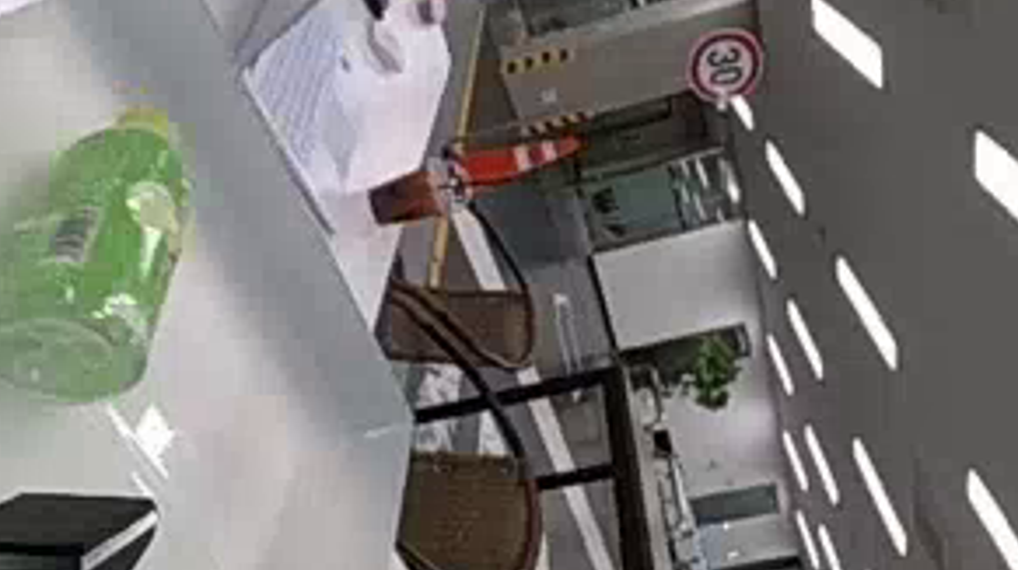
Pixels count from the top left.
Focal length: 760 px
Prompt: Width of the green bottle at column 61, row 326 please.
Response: 60 mm

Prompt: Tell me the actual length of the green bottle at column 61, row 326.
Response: 137 mm

